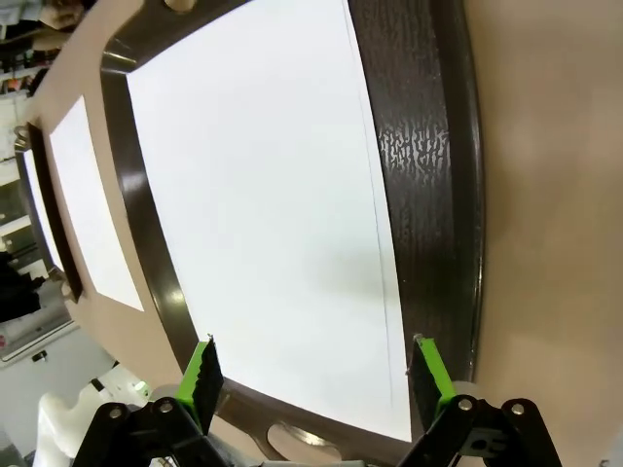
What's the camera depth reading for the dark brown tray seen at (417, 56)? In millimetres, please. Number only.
130

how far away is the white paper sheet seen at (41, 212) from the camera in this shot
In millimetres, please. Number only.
656

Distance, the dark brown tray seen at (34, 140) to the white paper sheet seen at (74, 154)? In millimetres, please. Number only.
212

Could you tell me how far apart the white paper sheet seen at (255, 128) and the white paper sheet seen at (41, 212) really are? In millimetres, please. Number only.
773

